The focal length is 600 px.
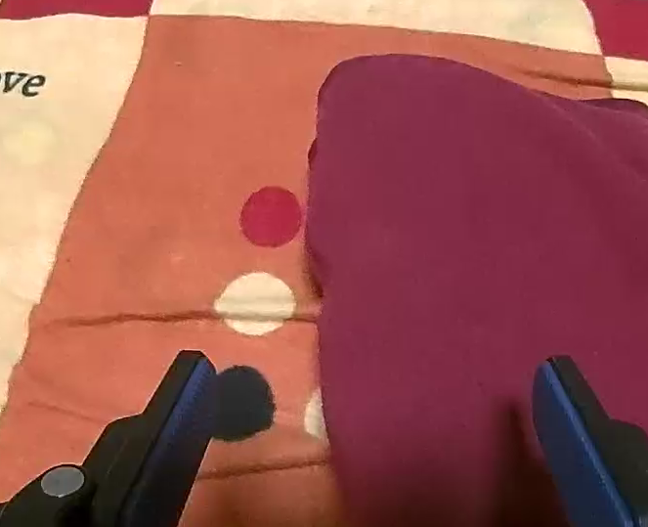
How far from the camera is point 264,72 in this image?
30.0 cm

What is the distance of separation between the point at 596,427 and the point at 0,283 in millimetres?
231

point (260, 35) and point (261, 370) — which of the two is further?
point (260, 35)

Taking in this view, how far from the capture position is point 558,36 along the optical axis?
30.1cm

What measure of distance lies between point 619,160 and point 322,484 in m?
0.150

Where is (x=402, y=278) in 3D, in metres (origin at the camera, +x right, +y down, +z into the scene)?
(0.023, 0.004, 0.177)

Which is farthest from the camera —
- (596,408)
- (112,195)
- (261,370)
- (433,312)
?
(112,195)

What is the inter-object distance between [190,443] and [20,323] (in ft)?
0.521

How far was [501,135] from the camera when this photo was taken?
0.192 metres

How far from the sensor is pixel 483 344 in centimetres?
15.9

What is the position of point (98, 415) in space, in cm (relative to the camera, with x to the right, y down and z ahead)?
(-8.3, 5.6, 20.5)

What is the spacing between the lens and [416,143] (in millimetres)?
200

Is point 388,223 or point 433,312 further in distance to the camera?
point 388,223

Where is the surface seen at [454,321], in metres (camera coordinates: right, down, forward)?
(0.036, 0.016, 0.165)

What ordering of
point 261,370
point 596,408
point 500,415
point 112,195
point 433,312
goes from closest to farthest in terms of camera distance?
point 596,408, point 500,415, point 433,312, point 261,370, point 112,195

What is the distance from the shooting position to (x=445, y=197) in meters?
0.186

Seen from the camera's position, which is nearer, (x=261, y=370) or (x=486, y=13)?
(x=261, y=370)

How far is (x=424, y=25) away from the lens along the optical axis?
30.5 centimetres

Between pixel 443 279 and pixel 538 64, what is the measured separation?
0.184 m

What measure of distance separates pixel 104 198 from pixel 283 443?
13.7 centimetres

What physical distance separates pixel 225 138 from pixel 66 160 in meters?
0.079

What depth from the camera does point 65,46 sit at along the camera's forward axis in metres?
0.312

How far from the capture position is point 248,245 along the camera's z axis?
0.254 m
